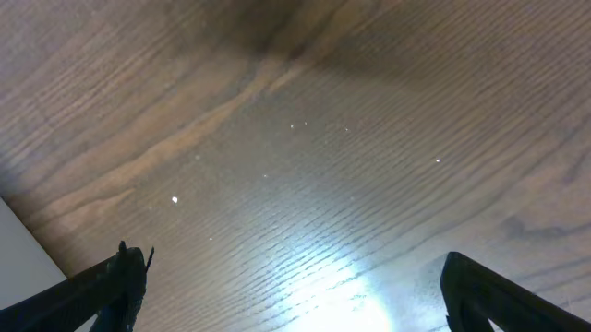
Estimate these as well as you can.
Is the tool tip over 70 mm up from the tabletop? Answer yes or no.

yes

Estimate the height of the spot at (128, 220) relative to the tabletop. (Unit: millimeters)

0

